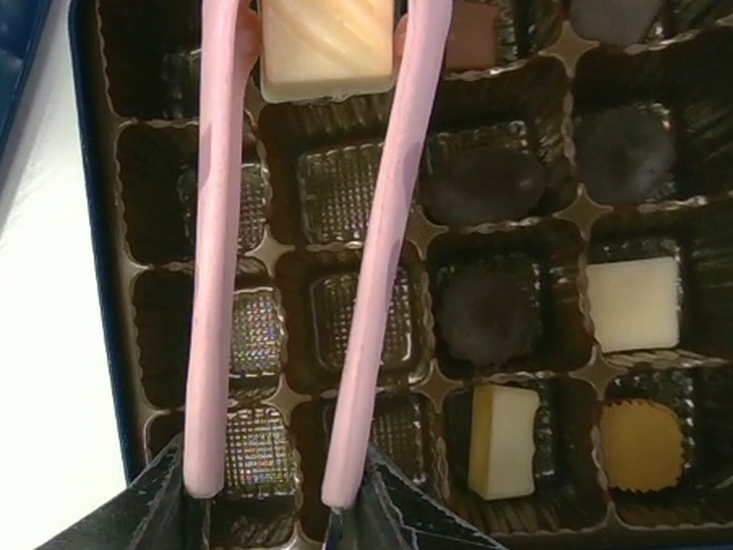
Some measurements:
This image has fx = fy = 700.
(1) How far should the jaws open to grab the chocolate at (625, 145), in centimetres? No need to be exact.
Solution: around 3cm
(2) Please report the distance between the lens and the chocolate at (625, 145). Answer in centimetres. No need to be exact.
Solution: around 20cm
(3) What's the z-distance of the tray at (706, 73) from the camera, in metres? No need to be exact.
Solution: around 0.18m
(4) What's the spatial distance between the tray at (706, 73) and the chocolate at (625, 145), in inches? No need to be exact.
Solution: around 1in
